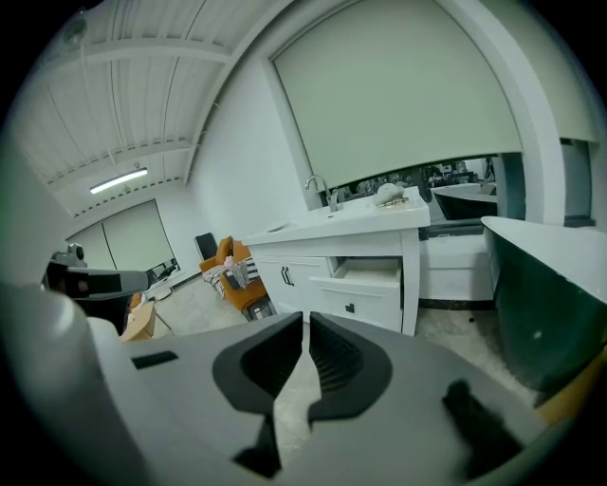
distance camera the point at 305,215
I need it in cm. 112.8 centimetres
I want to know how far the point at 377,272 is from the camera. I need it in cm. 55.7 centimetres
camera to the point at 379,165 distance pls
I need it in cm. 85.2 centimetres
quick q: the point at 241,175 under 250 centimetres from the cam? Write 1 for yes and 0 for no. 1
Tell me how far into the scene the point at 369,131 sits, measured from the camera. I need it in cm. 79.0 centimetres
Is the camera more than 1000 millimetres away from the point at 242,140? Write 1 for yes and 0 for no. 1
